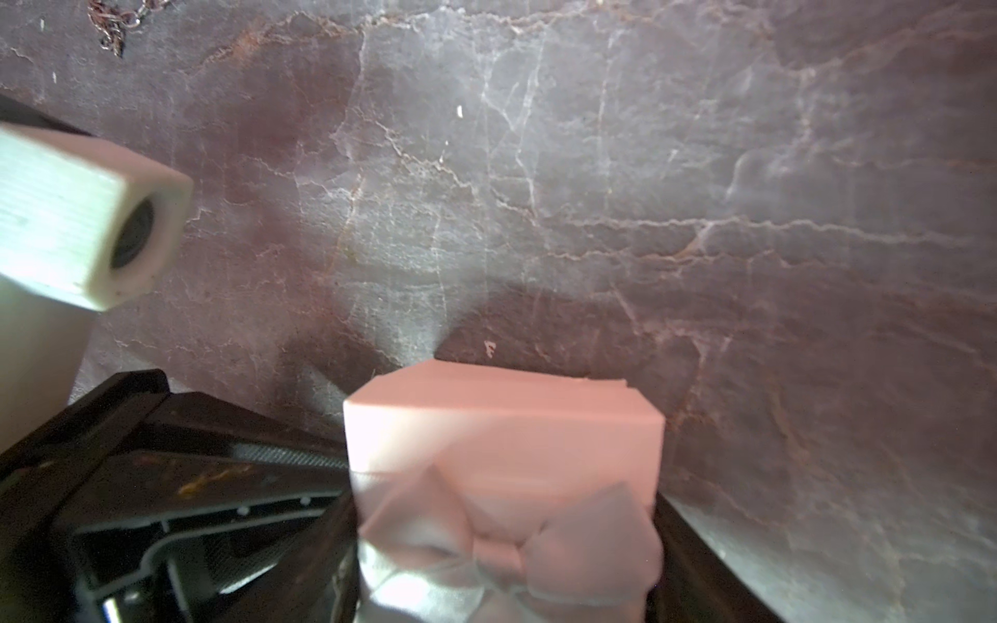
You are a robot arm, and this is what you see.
Distance, please: fingertips to the grey bow at pixel (501, 540). Use cm.
Around 1.9 cm.

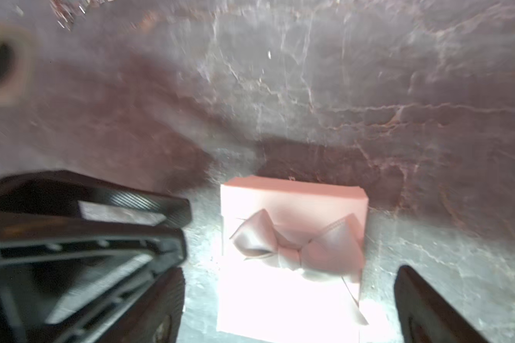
Distance, please: fingertips to the lid at pixel (292, 302). Use cm.
Around 4.0 cm.

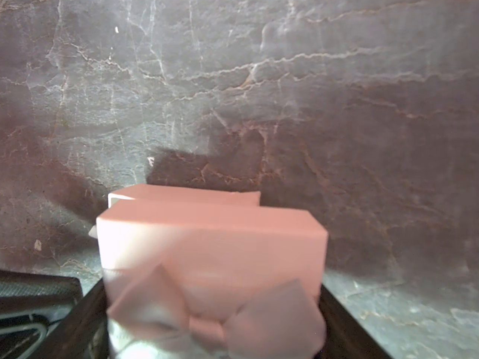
Distance, please: fingertips to the white lid at pixel (211, 239). Use cm.
Around 3.0 cm.

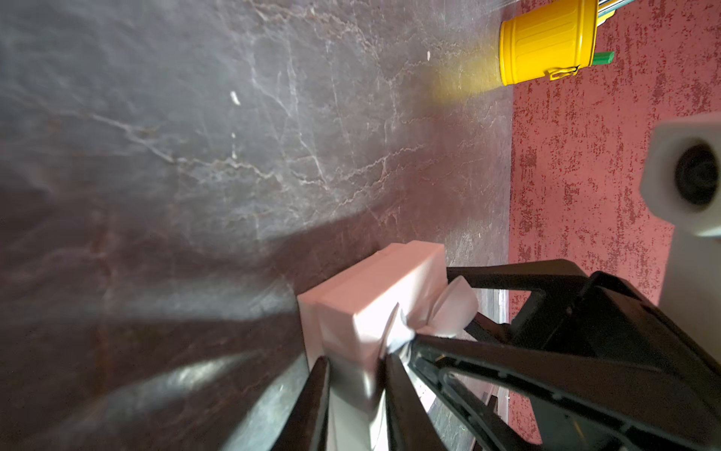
Distance, please: fingertips to the box at pixel (374, 288). Use cm.
Around 2.8 cm.

